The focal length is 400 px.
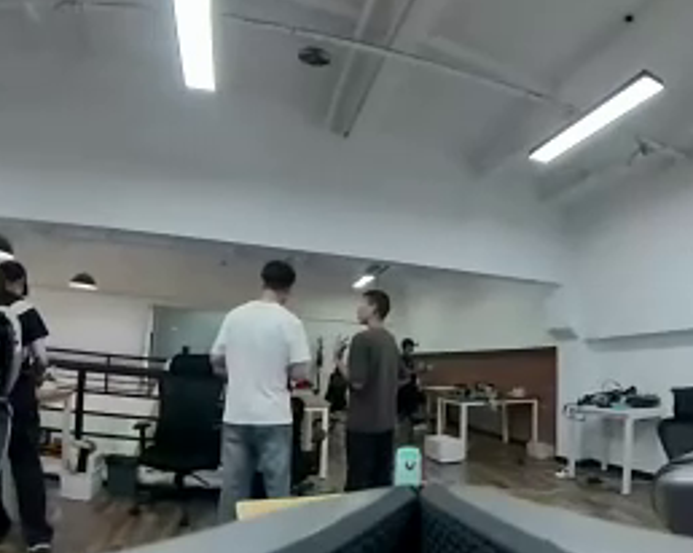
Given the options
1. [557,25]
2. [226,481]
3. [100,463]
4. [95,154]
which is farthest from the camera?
[95,154]

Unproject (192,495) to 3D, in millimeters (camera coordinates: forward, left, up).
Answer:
(2979, 1282, -1726)

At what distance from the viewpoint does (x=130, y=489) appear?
285.9cm

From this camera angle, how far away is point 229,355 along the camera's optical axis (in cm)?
215.3

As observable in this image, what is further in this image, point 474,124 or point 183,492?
point 474,124

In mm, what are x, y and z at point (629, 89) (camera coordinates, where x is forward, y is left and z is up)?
(2036, -1725, 1208)

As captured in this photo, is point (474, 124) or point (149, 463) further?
point (474, 124)

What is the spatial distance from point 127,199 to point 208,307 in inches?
91.88

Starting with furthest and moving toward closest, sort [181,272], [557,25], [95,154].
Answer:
[181,272] → [95,154] → [557,25]

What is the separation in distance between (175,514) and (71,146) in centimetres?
310.6

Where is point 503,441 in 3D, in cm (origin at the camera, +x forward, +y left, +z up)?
(562.1, -236.1, -256.4)

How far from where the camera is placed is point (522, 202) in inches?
174.67

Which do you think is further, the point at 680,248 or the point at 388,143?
the point at 388,143

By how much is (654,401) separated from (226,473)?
3698 millimetres

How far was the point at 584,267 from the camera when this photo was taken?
419.3cm

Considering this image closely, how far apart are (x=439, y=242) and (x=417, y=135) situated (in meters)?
1.16

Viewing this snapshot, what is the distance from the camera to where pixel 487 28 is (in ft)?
8.51

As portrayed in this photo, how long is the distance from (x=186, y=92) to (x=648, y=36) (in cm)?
386.8

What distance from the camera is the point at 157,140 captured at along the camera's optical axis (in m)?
3.47

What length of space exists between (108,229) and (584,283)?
190.89 inches

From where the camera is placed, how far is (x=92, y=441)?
2.92 meters

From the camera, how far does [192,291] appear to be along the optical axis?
535.6cm

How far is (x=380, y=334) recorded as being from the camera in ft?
7.56
